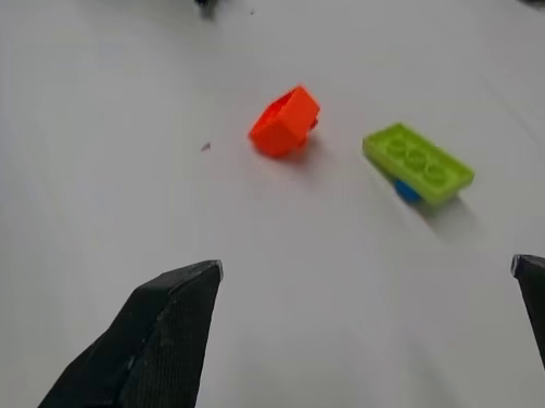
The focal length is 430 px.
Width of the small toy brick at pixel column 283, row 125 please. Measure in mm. About 42 mm.
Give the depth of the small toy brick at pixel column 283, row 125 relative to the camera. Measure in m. Estimated at 0.234 m.
